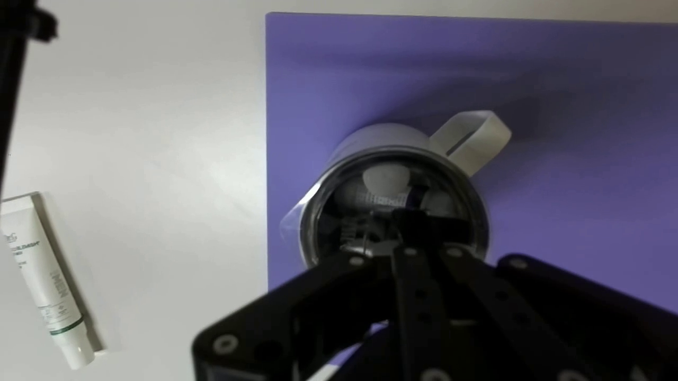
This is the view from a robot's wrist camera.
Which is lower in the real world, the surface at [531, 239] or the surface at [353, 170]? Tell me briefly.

It's the surface at [531, 239].

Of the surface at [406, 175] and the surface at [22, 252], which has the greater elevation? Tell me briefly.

It's the surface at [406, 175].

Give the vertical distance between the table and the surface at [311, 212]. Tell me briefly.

Its height is 96 millimetres.

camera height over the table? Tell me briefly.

The camera is at 262 millimetres.

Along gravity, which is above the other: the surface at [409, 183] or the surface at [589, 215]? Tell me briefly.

The surface at [409, 183] is higher.

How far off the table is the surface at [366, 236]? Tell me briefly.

Its height is 91 millimetres.

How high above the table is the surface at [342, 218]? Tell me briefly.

Its height is 87 millimetres.

